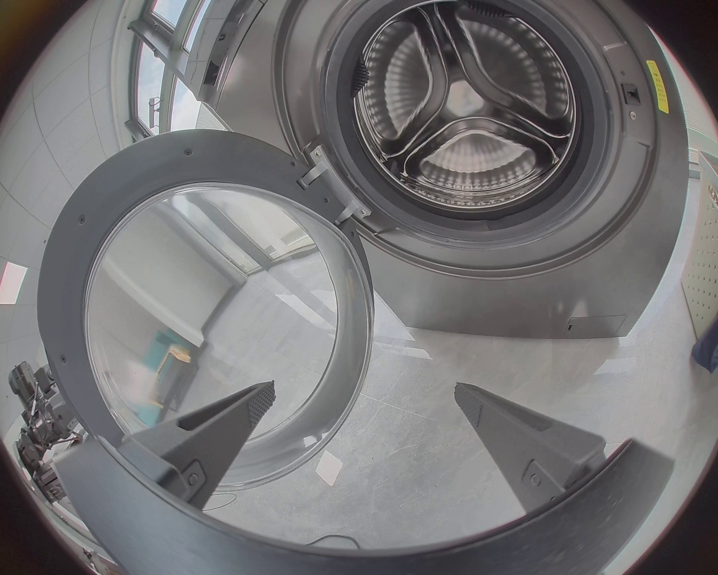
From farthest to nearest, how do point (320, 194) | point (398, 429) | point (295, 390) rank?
point (295, 390) > point (398, 429) > point (320, 194)

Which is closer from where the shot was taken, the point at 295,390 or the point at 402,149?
the point at 402,149

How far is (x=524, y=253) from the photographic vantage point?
0.712 feet

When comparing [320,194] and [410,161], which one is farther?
[410,161]

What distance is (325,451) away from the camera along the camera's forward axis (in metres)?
0.474

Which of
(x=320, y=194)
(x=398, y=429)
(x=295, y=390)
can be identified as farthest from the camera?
(x=295, y=390)

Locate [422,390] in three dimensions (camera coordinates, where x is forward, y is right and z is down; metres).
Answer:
(0.452, 0.162, 0.264)

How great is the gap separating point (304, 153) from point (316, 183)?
56 millimetres

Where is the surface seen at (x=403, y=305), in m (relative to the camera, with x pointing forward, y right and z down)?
(0.488, 0.111, 0.046)

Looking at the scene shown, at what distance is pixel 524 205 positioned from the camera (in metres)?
0.205

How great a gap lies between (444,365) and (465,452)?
21.4 cm

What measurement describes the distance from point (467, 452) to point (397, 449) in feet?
0.539

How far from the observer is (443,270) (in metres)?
0.320

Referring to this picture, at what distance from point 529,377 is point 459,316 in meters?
0.213

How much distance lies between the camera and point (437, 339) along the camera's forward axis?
1.707 feet

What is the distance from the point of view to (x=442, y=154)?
40.2 cm

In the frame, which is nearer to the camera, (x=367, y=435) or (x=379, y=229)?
(x=379, y=229)

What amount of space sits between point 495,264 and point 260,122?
0.412m

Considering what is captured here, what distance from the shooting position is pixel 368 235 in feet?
1.101

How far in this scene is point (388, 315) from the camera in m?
0.697

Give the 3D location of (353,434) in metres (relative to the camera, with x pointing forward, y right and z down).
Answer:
(0.471, -0.016, 0.416)

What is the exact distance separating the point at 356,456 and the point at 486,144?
2.747ft

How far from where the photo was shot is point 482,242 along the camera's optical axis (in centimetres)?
24.0
